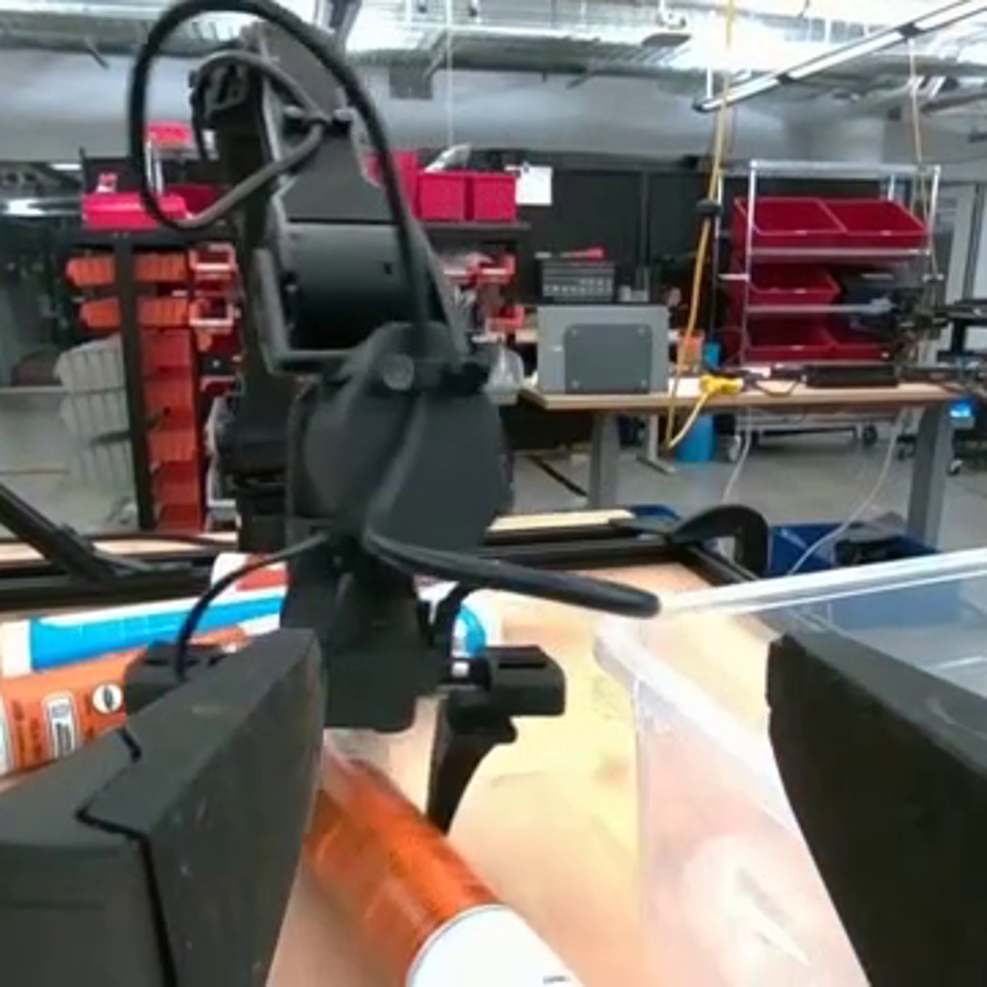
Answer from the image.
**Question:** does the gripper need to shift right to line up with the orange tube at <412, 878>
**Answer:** no

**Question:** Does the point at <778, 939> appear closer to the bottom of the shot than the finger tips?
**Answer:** yes

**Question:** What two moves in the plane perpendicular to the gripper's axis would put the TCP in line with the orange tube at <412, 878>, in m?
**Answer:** left by 0.028 m, down by 0.177 m

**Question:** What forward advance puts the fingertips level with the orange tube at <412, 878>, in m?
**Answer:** 0.148 m

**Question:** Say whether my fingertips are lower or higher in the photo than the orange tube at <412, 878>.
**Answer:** higher

